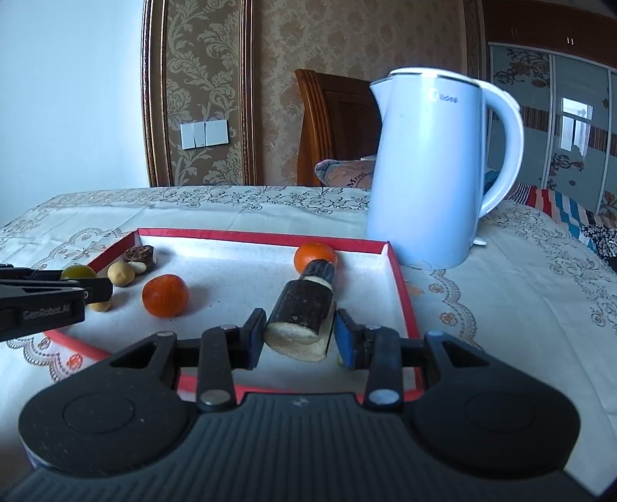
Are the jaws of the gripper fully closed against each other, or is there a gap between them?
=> There is a gap; partly open
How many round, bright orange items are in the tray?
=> Two
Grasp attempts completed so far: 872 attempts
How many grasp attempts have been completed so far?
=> 872 attempts
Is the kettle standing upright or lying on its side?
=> Standing upright
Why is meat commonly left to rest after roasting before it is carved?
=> Resting helps the meat retain its juices when it is carved.
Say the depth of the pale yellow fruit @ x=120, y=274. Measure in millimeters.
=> 267
